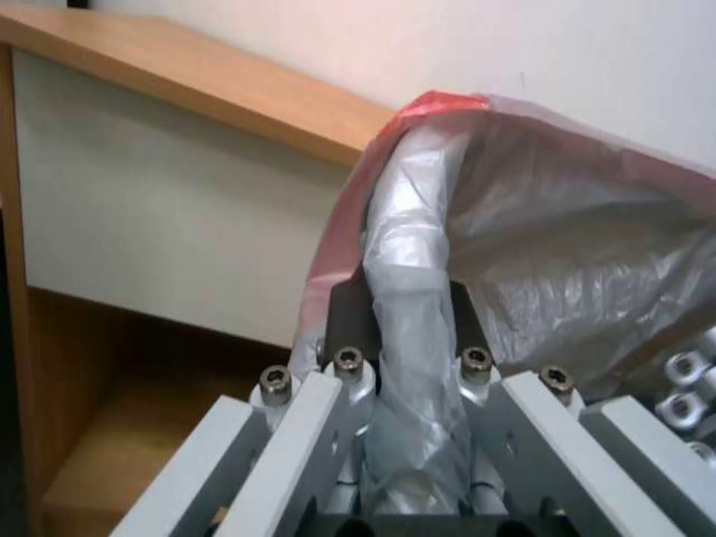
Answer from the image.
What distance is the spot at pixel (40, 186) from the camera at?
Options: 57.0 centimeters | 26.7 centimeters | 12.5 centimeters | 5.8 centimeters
26.7 centimeters
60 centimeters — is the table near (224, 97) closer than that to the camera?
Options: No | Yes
Yes
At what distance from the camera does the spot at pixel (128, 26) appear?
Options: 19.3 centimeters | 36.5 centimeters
36.5 centimeters
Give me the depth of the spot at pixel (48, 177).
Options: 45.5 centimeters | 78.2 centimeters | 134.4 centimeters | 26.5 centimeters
26.5 centimeters
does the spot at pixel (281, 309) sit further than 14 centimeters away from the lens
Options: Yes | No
Yes
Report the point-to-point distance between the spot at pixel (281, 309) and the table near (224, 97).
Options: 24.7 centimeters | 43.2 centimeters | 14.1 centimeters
14.1 centimeters
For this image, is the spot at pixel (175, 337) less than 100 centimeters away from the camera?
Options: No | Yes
Yes
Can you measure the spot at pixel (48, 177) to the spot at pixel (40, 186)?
0.9 centimeters
